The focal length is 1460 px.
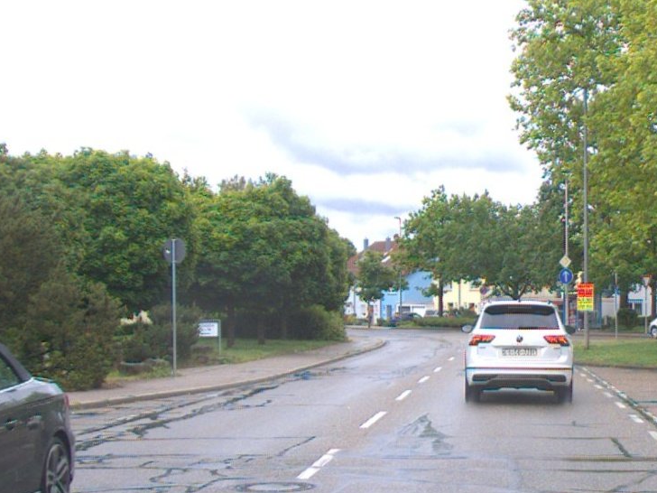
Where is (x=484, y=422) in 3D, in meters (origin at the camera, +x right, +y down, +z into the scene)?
(2.09, 2.25, 19.40)

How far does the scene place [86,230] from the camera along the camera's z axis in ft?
113

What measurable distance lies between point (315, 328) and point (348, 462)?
54.3 m

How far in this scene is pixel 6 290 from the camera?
28.5 meters

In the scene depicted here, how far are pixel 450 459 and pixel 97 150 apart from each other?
3226cm

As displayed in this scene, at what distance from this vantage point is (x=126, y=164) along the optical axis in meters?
43.8

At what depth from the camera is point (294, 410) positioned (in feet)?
74.4

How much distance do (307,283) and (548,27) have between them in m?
12.1

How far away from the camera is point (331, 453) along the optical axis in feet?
51.0

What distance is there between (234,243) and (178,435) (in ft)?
103

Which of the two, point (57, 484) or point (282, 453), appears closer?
point (57, 484)

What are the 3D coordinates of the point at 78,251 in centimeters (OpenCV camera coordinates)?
(-561, 13, 3400)

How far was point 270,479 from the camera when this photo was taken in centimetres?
1321

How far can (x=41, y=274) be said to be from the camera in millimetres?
29652

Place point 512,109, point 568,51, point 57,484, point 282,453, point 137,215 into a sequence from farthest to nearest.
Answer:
point 512,109 → point 568,51 → point 137,215 → point 282,453 → point 57,484

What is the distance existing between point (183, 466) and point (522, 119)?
40238 millimetres

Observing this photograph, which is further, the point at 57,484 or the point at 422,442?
the point at 422,442

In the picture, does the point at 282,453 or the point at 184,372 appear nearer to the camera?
the point at 282,453

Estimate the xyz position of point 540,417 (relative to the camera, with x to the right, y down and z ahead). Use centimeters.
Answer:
(295, 227, 2012)

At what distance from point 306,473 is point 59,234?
1684 cm

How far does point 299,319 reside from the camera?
6883cm

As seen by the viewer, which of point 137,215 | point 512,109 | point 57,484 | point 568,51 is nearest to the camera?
point 57,484

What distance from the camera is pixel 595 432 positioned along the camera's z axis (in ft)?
58.3
